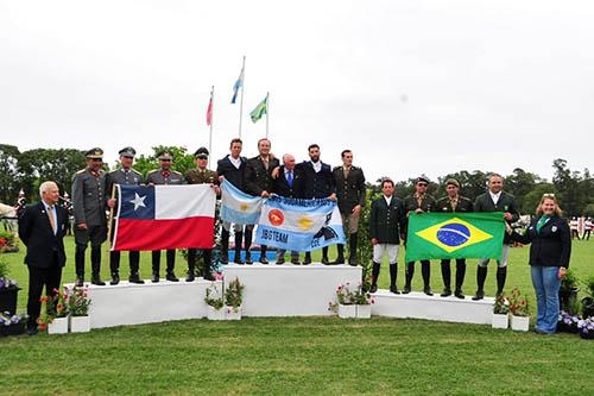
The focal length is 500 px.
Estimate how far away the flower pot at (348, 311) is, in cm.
799.2
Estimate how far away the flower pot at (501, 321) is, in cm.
762.5
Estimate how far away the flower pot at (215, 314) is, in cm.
768.8
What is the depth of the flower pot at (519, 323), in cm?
748.0
